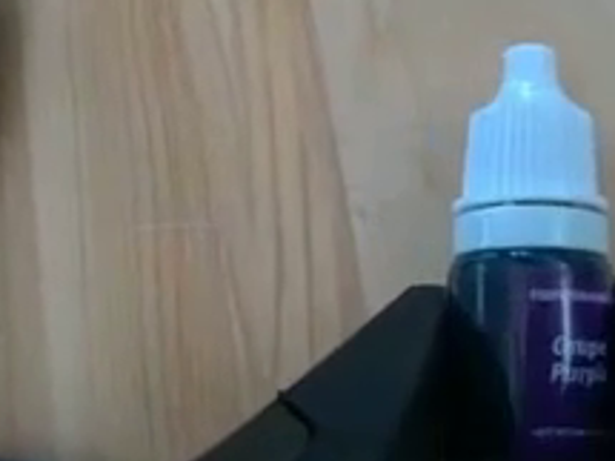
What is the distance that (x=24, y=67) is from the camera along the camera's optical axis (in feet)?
0.354

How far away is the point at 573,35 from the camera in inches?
3.51

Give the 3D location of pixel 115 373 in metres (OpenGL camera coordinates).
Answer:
(-0.019, -0.015, -0.101)

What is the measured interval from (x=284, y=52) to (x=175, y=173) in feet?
0.056

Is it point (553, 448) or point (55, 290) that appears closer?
point (553, 448)

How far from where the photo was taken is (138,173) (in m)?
0.102

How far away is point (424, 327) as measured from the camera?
0.079m

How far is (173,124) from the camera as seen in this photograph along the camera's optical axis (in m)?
0.102

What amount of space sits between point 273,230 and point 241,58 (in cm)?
1.9

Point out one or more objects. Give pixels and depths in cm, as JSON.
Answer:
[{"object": "purple dropper bottle", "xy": [533, 319], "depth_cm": 8.2}]

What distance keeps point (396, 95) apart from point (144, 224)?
3.0 cm

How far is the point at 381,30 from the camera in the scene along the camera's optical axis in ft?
0.313

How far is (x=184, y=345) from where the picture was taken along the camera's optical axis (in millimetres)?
99

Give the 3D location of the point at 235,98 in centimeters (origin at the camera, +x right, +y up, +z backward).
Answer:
(-0.7, 1.4, -10.0)

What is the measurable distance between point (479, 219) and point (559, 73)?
17 mm

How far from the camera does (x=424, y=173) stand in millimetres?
93
